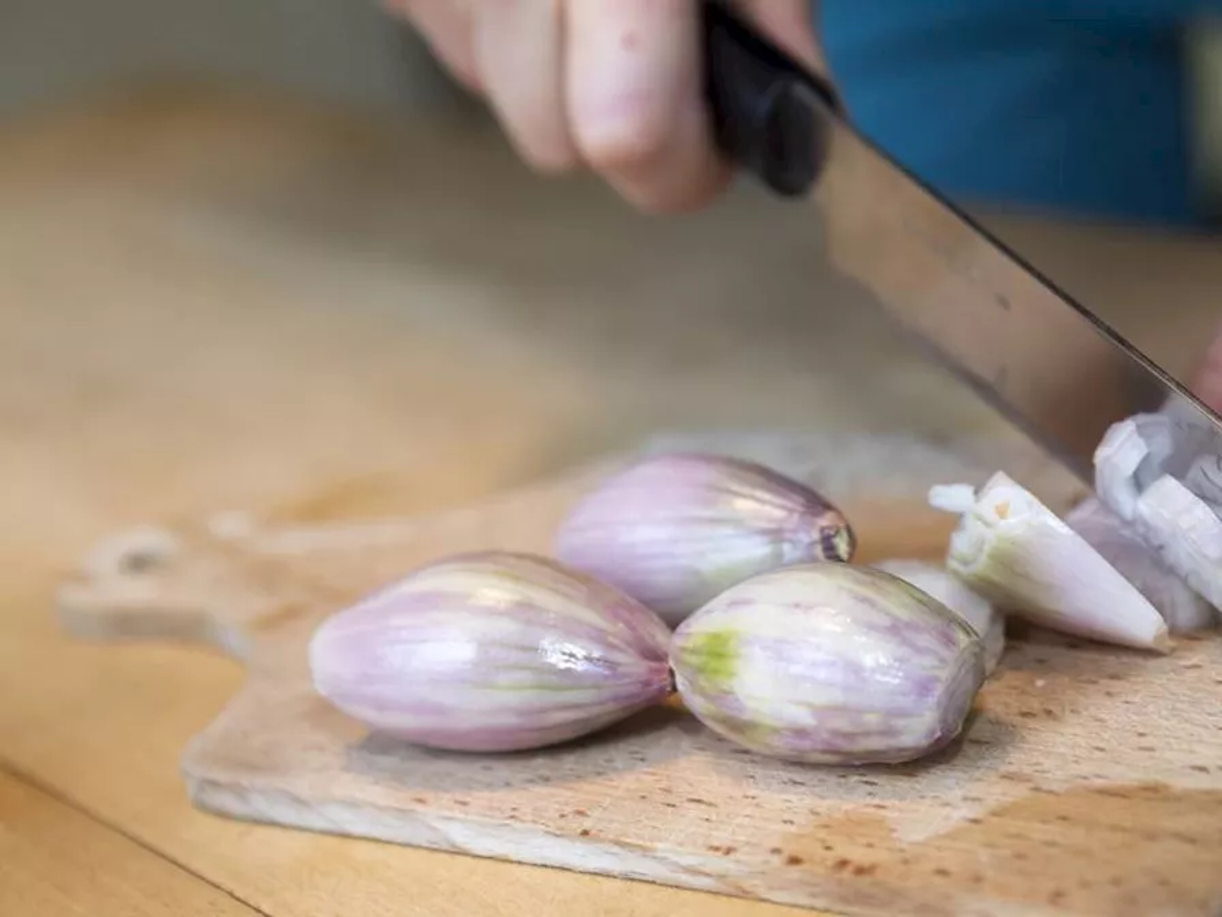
[INFO] length (the shallot slice at (1042, 566)): 4.2cm.
[INFO] distance from camera to the shallot slice at (1042, 566): 37.2cm.
